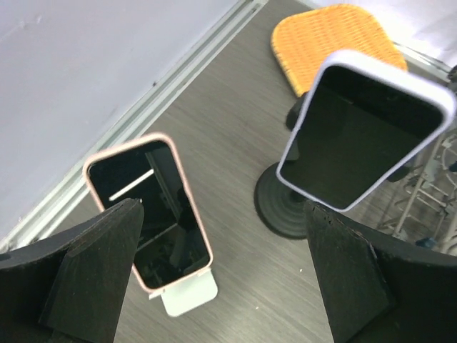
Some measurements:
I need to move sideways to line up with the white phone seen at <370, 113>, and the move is 86 millimeters right.
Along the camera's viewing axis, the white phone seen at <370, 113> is 163 millimeters out.
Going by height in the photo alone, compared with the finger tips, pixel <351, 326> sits lower.
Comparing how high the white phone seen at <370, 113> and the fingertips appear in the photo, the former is higher.
